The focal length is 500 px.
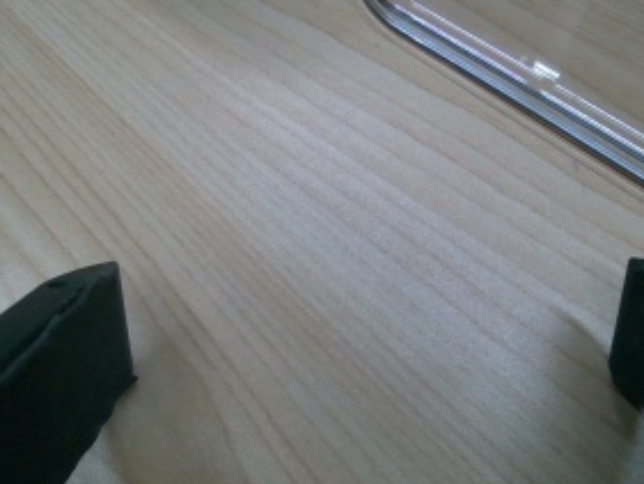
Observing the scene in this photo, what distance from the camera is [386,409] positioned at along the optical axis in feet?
0.303

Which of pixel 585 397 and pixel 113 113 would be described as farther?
pixel 113 113

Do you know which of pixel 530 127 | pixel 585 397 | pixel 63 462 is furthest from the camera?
pixel 530 127

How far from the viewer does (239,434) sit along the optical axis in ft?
0.297

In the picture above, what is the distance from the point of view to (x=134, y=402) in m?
0.093

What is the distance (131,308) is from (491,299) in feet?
0.241

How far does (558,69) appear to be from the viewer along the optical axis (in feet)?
0.427

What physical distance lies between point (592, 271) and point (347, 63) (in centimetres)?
7.9

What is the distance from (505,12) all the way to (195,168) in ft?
0.320

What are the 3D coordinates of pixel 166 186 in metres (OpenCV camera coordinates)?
(-0.036, -0.013, 0.114)

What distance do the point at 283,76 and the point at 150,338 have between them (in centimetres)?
7.3

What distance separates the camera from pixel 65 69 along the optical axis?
131 millimetres

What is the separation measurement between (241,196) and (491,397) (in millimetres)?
67

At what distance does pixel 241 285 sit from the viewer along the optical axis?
0.104 meters

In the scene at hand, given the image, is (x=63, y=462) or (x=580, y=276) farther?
(x=580, y=276)

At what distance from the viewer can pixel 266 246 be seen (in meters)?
0.108

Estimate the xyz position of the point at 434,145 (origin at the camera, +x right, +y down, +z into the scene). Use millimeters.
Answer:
(27, -23, 120)

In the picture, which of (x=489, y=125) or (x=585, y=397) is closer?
(x=585, y=397)

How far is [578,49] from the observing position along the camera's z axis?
5.26 inches

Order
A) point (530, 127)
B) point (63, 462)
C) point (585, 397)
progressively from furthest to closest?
point (530, 127)
point (585, 397)
point (63, 462)

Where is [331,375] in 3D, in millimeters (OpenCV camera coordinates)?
(2, 25, 95)

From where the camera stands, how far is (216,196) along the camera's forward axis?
113mm

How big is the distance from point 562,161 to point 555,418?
0.059 metres
